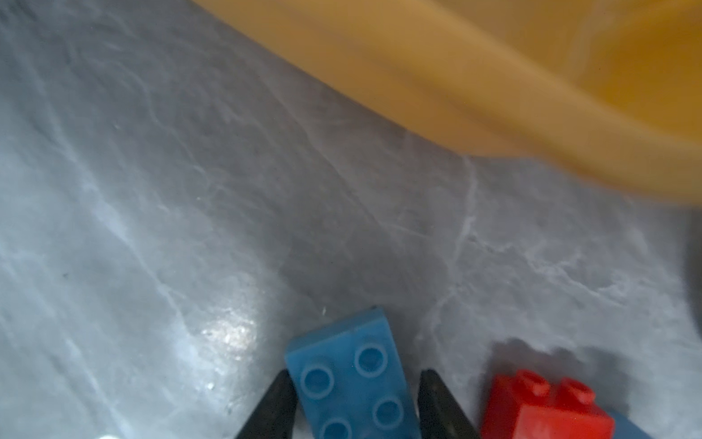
> Where in the image can you see a light blue brick?
x=346, y=363
> What is the distance between the camera and the spot at x=75, y=83 (cm)?
Approx. 8.7 centimetres.
> Where in the image do you see the counter, and how far from the camera (in cm)?
x=132, y=223, 9.1 centimetres
> What's the camera depth reading for the red brick (cm)?
Approx. 8.6 centimetres.
